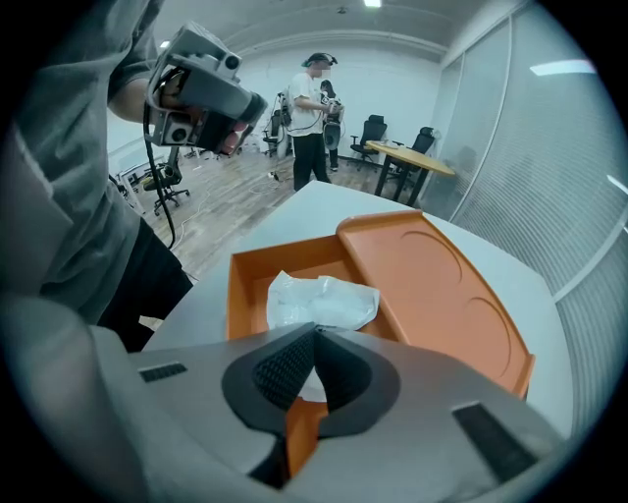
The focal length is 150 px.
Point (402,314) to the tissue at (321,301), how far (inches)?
2.7
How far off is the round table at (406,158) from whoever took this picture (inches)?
38.9
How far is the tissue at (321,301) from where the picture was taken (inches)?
4.8
